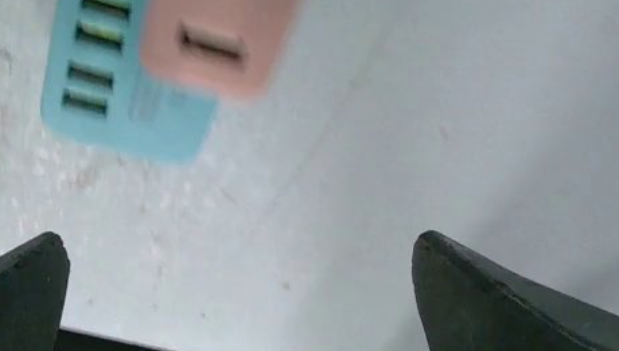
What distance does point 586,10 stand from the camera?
0.196 metres

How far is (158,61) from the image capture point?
10.5 cm

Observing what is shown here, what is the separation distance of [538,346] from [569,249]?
203 mm

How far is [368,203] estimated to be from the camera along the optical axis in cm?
24.3

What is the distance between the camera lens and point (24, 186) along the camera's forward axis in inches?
8.50

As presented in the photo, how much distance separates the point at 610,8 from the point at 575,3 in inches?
0.49

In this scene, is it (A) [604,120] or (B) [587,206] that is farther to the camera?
(B) [587,206]

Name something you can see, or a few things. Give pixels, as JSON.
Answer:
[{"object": "teal strip", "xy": [129, 53]}]

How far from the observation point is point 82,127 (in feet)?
0.545

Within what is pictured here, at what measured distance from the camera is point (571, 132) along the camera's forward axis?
22.9cm

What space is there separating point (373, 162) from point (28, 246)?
137 millimetres

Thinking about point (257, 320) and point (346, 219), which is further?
point (257, 320)

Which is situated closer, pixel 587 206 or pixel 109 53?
pixel 109 53

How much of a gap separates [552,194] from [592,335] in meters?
0.176

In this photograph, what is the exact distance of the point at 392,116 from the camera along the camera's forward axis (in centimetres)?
21.4

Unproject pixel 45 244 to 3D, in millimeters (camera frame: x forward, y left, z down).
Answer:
(129, 62, 16)

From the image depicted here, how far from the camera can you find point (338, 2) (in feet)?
0.601

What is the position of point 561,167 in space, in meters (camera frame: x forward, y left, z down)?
(0.240, -0.098, -0.003)
